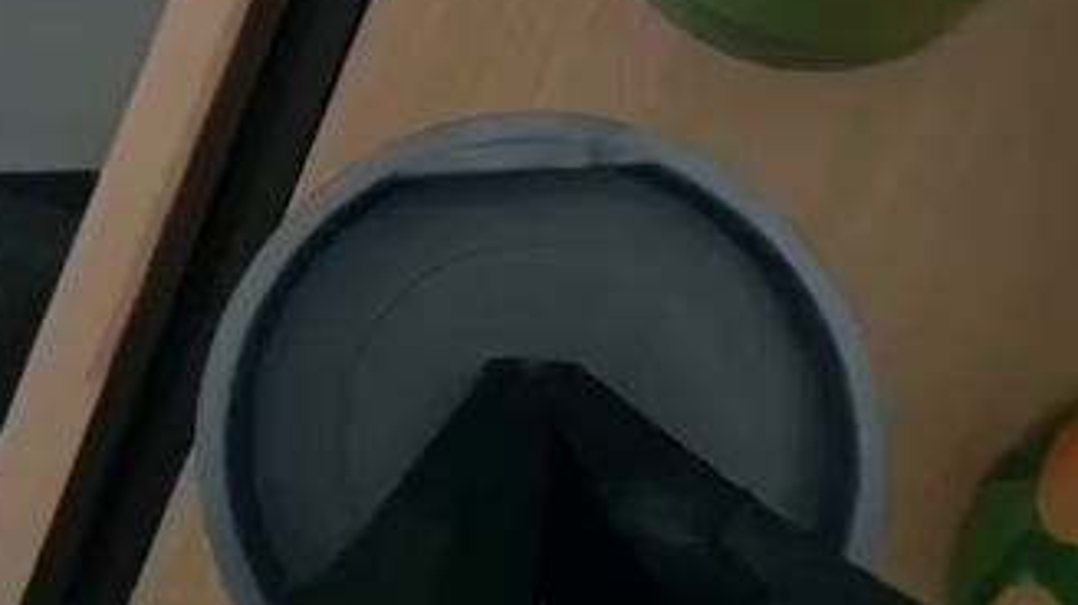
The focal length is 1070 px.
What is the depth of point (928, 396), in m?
0.150
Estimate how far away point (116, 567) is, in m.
0.169
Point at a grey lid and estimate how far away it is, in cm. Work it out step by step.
Pixel: (534, 238)
Edges: (204, 378), (849, 322)
Size in the image = √((849 - 204)² + (378 - 322)²) = 647 px
Actual size ≈ 6.5 cm
Distance = focal length · actual size / size in the image = 1070 · 6.5 / 647 = 10.7 cm
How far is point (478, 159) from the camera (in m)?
0.109
